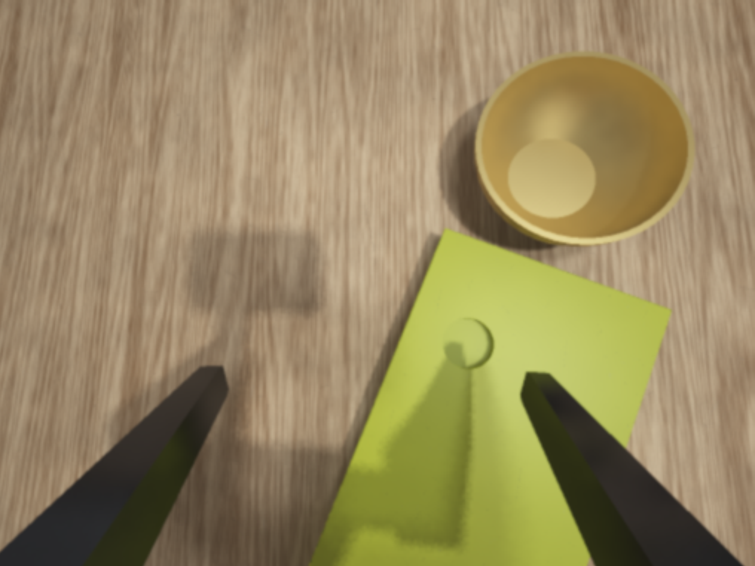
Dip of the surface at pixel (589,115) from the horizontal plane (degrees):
48 deg
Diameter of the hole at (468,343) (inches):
0.9 inches
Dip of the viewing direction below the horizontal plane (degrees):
80 deg
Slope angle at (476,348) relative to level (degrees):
0 deg
